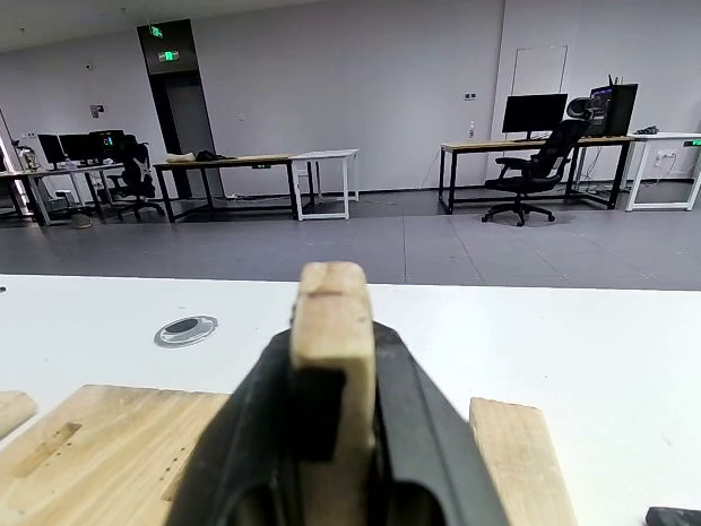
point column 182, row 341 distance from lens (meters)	0.268
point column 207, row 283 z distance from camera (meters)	0.360
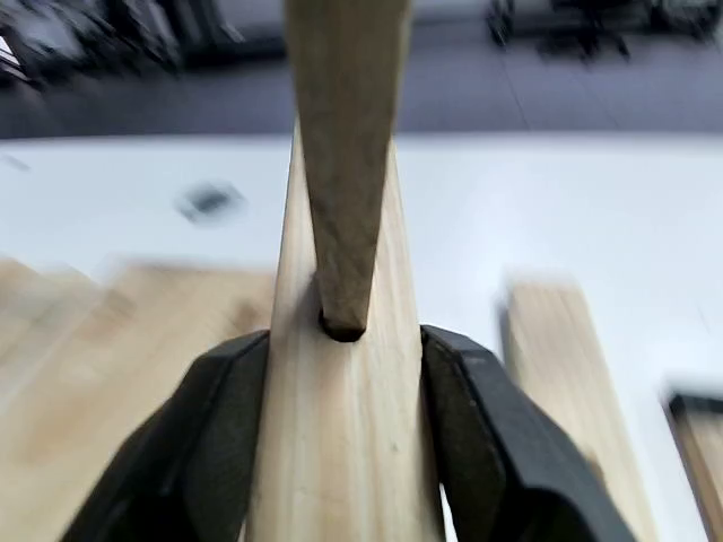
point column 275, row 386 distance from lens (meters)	0.085
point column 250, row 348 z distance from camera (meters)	0.080
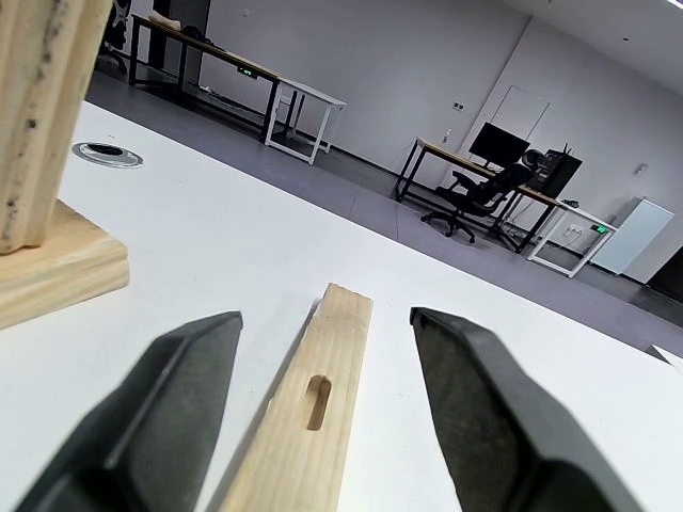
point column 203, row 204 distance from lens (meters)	0.308
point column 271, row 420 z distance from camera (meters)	0.130
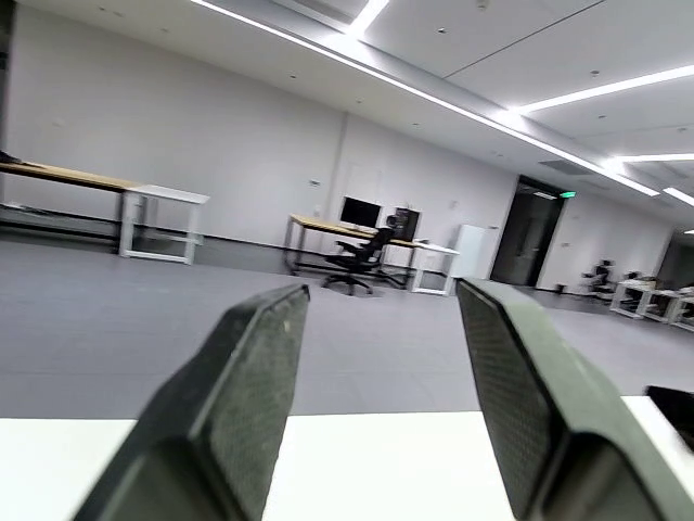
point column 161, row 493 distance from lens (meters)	0.049
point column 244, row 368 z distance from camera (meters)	0.061
